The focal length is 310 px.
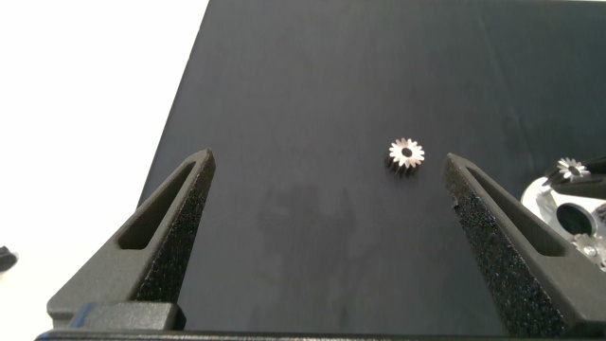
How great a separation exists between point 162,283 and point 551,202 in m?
0.512

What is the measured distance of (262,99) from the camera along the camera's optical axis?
528 millimetres

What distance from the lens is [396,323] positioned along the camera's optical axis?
36.0cm

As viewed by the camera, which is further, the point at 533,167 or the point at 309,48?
the point at 309,48

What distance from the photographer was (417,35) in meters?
0.621

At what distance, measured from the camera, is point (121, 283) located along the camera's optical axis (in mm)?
70

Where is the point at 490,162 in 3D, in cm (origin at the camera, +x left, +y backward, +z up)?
(-29.1, -47.2, 1.2)

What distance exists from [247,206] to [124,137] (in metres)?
0.237

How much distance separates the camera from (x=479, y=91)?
547mm

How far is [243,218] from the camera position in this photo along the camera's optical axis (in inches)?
16.60

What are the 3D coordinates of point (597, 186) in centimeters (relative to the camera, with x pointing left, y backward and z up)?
(-31.0, -32.1, -1.7)

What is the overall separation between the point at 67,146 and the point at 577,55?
3.062 ft

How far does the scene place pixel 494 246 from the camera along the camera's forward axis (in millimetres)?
92

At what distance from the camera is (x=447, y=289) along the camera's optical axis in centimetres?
37.9

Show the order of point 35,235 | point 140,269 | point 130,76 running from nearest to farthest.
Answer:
point 140,269, point 35,235, point 130,76

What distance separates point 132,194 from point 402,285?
0.389 metres

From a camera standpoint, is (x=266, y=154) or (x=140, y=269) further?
(x=266, y=154)
